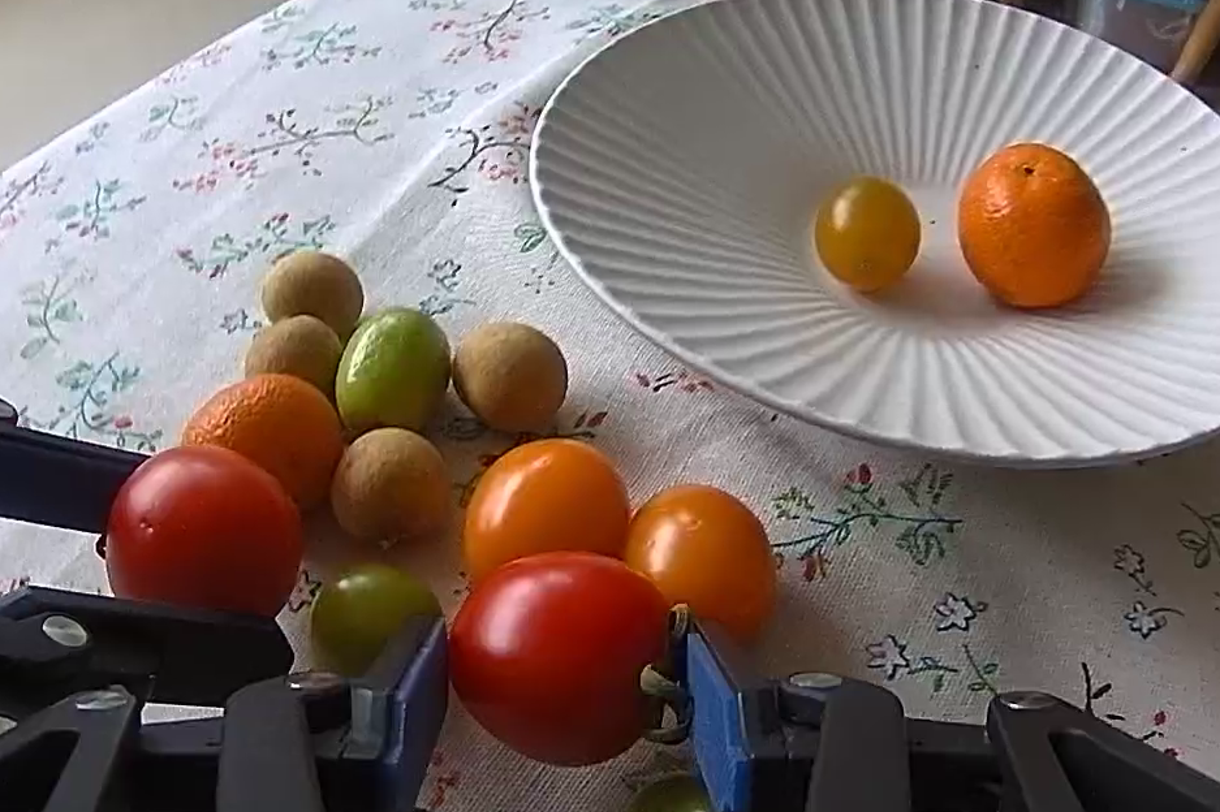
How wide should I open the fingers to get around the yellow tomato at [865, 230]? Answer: 2.8 centimeters
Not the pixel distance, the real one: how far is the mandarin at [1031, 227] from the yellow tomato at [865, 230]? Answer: 4.2 centimeters
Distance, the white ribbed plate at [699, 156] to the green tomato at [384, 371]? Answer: 11.0 centimeters
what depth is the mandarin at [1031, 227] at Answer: 21.4 centimeters
